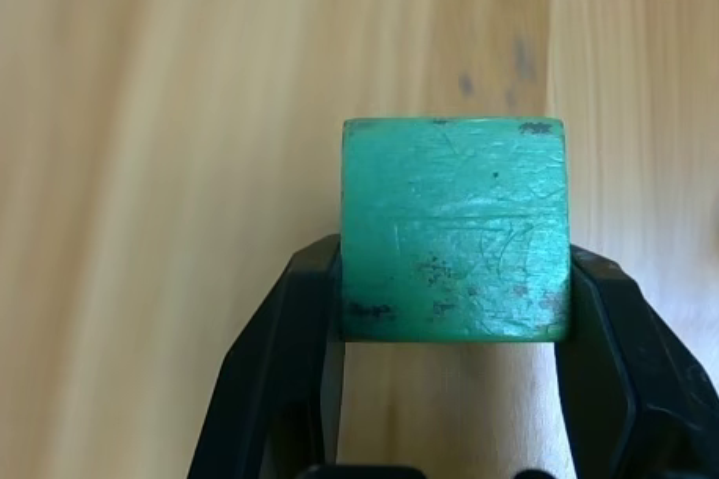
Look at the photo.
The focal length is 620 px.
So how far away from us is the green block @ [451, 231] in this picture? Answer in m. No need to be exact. 0.11m.
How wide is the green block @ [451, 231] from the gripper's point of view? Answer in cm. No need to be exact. 4cm.
